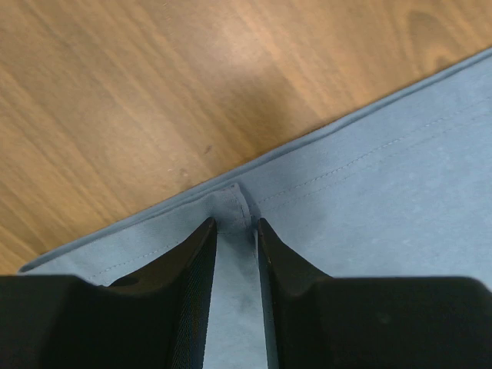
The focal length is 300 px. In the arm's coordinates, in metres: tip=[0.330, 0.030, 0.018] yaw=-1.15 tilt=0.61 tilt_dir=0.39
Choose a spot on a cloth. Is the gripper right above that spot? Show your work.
Cloth: pixel (381, 192)
Where the gripper would land: (235, 223)
Error right in the picture ≈ 0.074 m
Error up in the picture ≈ 0.015 m
Picture right, in the arm's axes = (cos(yaw), sin(yaw)) = (cos(-1.15), sin(-1.15)) = (0.408, -0.913)
Picture up, in the arm's axes = (-sin(yaw), cos(yaw)) = (0.913, 0.408)
Move = error right * picture right + error up * picture up = 0.074 * (0.408, -0.913) + 0.015 * (0.913, 0.408) = (0.044, -0.061) m
Goal = tip + move = (0.330, 0.030) + (0.044, -0.061) = (0.374, -0.031) m
Length of the move = sqrt(0.044^2 + (-0.061)^2) = 0.075 m
Lined up (within 0.02 m)? 0.075 >= 0.02, so no
